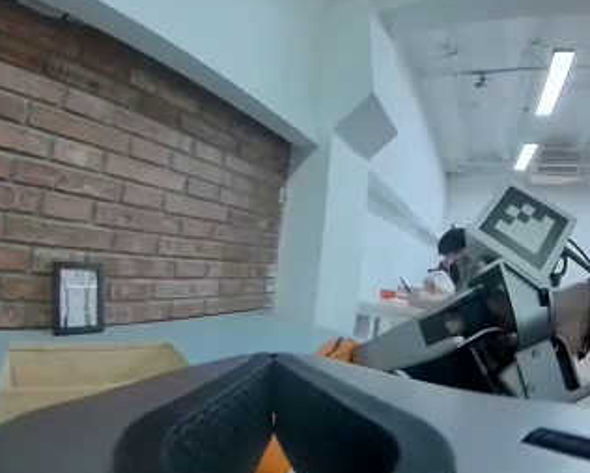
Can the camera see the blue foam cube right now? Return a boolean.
false

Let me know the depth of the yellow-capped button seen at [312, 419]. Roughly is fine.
not in frame

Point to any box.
[81, 376]

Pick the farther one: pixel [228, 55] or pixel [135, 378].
pixel [228, 55]

